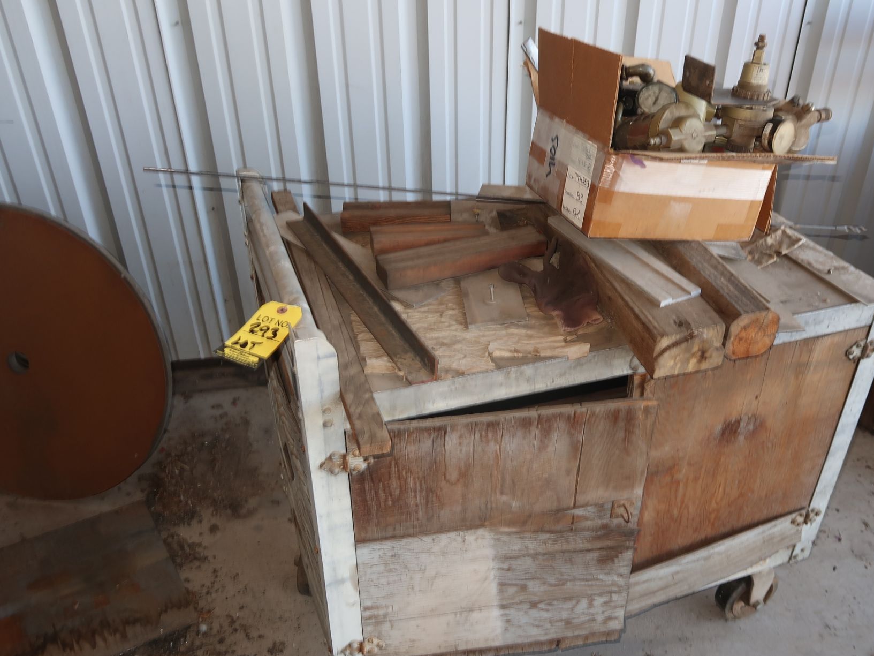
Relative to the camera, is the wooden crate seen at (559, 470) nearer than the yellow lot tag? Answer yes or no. no
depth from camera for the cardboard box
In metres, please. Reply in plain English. Close to 1.92m.
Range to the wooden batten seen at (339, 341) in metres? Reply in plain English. Its depth is about 1.84m.
